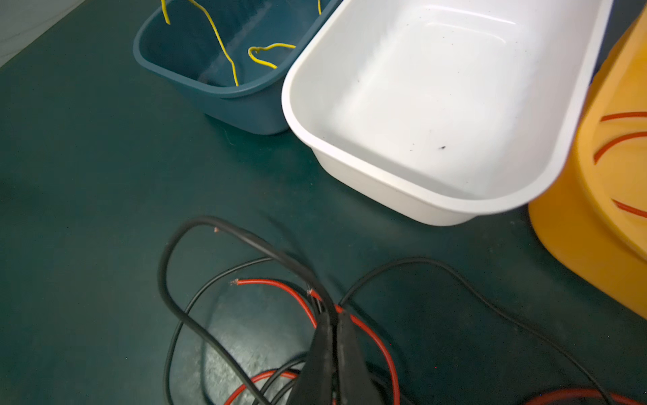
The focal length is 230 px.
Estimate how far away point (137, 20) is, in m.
0.347
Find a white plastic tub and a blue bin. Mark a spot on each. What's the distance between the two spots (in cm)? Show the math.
White plastic tub: at (434, 95), depth ≈ 21.2 cm
Blue bin: at (178, 51), depth ≈ 23.2 cm
Gap in the image plane ≈ 25.8 cm
Depth gap = 23.2 - 21.2 = 2.0 cm
Total distance = sqrt(gap in the image plane^2 + depth gap^2) = sqrt(25.8^2 + 2.0^2) = 25.9 cm
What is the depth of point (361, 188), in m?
0.166
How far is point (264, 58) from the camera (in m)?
0.264
